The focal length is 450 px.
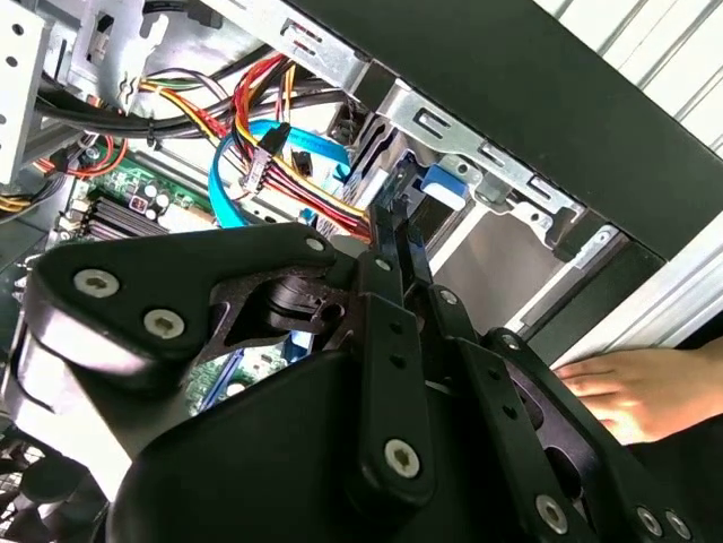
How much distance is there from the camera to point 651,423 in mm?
407

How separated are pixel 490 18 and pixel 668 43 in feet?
0.817

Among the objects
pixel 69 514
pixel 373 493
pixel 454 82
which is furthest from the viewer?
pixel 69 514

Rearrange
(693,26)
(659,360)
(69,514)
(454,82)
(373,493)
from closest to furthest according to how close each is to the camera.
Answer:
1. (373,493)
2. (454,82)
3. (693,26)
4. (69,514)
5. (659,360)

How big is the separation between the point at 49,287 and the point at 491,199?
15.0 cm

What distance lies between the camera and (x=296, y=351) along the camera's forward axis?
0.679 feet

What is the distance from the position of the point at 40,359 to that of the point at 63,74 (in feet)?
0.925

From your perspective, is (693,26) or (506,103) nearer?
(506,103)

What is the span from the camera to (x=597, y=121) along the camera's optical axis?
0.139m

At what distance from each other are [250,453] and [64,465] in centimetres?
37.9

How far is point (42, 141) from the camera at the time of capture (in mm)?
242

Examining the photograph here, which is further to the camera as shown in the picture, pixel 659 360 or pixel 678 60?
pixel 659 360

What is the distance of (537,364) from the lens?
117 millimetres

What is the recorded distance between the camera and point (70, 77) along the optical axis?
0.235 meters

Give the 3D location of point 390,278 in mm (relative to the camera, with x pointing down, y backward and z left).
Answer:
(2, -119, -8)

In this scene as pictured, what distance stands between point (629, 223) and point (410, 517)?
0.141 m

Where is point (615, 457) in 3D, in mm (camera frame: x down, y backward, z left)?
(39, -91, -53)

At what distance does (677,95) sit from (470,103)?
0.868ft

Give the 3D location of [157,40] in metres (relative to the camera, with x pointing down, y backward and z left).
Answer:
(-0.118, -0.228, 0.104)

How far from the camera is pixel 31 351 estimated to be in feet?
0.225

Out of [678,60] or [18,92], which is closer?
[18,92]

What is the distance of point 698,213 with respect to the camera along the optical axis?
0.512ft

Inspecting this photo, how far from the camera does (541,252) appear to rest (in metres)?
0.210
